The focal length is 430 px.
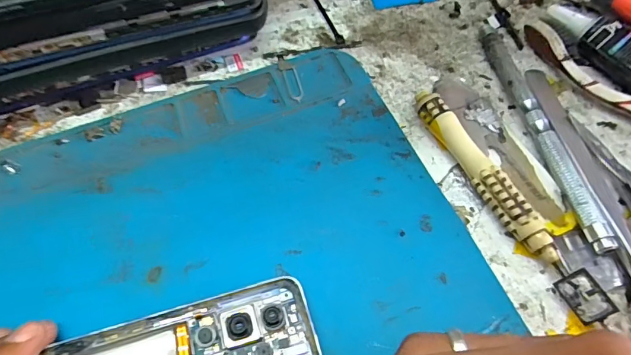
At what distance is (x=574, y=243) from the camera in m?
0.196

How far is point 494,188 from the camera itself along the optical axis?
192 millimetres

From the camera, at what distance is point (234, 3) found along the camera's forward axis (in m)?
0.207

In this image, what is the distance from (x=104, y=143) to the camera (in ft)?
0.698

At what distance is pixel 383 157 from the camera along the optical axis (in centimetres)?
21.1

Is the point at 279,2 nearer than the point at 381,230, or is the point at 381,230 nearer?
the point at 381,230

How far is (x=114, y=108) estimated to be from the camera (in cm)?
22.7

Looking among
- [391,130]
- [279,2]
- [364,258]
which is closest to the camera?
[364,258]

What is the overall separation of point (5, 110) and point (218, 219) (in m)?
0.136

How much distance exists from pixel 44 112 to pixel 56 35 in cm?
5.5

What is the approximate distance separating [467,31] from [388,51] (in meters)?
0.048

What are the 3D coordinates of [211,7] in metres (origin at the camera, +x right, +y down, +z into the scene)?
(-0.051, -0.082, 0.206)

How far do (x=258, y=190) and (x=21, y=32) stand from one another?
0.415 ft

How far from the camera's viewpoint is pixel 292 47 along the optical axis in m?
0.249

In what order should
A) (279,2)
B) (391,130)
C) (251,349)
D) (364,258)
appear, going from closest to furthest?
(251,349) < (364,258) < (391,130) < (279,2)

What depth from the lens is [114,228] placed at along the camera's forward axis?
0.632 ft

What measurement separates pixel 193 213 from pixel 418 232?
100 millimetres

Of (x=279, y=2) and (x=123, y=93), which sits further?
(x=279, y=2)

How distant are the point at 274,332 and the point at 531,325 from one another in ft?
0.324

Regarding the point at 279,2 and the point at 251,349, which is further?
the point at 279,2

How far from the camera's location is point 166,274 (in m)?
0.182

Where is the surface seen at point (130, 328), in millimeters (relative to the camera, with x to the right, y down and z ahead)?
(-72, 58, 163)

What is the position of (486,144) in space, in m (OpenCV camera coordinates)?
(0.079, -0.016, 0.210)
